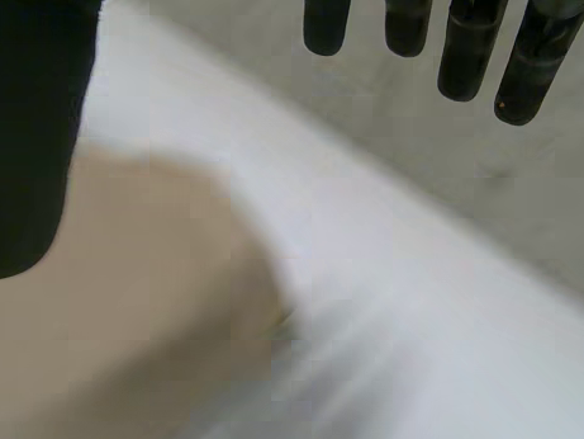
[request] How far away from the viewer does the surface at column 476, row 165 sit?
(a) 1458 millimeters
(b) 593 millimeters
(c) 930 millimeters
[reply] b
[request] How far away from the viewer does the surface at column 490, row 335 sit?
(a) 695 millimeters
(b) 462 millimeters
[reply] b
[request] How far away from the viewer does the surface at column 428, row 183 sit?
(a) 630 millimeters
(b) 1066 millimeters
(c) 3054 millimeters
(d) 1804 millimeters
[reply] a
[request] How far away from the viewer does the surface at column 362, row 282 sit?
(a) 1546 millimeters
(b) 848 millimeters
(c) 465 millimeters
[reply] c
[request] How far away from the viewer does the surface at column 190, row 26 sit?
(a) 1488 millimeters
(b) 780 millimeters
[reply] b
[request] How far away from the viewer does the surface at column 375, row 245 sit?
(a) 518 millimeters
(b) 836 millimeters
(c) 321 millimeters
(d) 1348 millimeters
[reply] a
